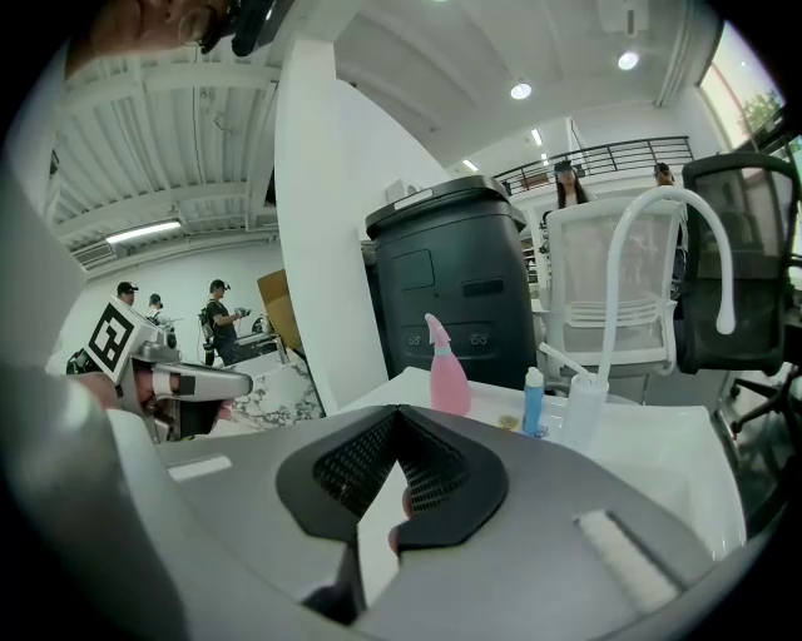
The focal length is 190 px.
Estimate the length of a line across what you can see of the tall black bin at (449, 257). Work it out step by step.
Physical size ≈ 52.6 cm
Opposite edges: (378, 292), (527, 280)
Apparent size = √((527 − 378)² + (292 − 280)²) = 149 px
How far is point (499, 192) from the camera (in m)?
0.458
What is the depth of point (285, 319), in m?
1.469
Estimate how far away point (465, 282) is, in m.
0.551
